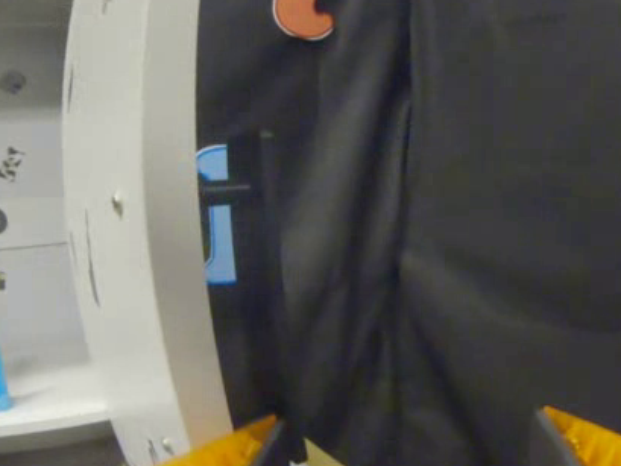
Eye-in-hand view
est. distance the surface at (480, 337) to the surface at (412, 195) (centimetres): 45.6
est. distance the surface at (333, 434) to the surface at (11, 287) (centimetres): 100.9
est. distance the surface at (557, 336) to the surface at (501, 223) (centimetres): 31.9
